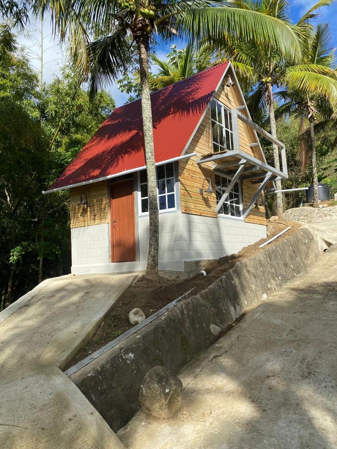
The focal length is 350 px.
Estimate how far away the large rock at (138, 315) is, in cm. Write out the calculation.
Edges: (129, 322), (143, 312)
Physical size ~ 28.4 cm
Size in pixels = sqrt((143 - 129)**2 + (322 - 312)**2) = 17 px
Distance = focal length * physical size / size in pixels = 350 * 28.4 / 17 = 584.7 cm
